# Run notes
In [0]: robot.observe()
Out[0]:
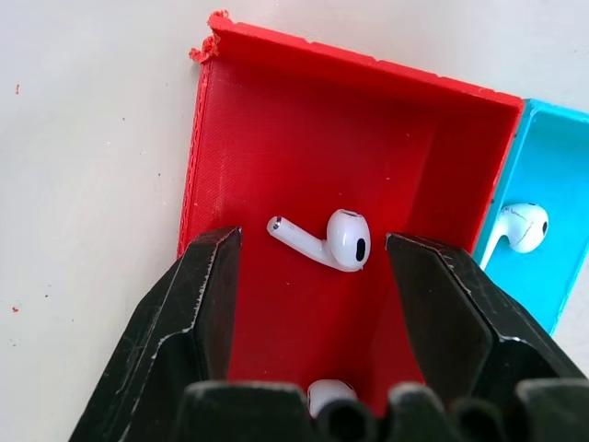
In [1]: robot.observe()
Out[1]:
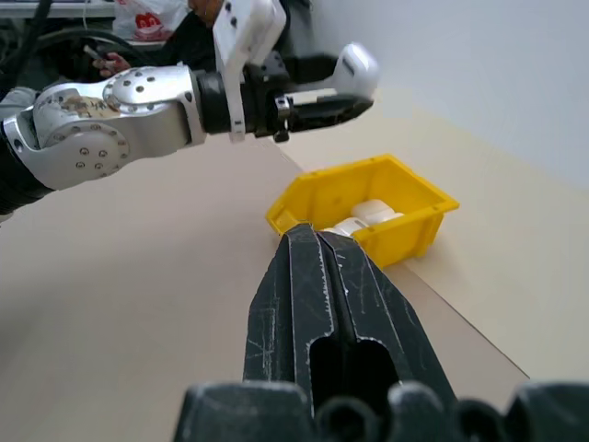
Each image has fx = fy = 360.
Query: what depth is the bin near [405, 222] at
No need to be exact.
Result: 35cm
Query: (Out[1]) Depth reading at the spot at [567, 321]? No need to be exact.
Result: 36cm
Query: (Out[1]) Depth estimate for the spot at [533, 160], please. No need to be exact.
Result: 63cm
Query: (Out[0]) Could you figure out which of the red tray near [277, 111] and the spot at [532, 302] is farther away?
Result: the spot at [532, 302]
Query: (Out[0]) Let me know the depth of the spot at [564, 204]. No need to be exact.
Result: 13cm
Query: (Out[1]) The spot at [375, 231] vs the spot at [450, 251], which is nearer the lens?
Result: the spot at [375, 231]
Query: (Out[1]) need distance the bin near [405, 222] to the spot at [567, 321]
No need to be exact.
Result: 20cm
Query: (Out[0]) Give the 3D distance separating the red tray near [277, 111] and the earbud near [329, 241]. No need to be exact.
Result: 4cm
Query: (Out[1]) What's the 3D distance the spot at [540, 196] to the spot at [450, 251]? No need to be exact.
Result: 24cm
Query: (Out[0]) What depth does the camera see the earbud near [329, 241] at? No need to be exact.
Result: 11cm
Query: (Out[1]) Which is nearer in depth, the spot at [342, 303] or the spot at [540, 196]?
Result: the spot at [342, 303]
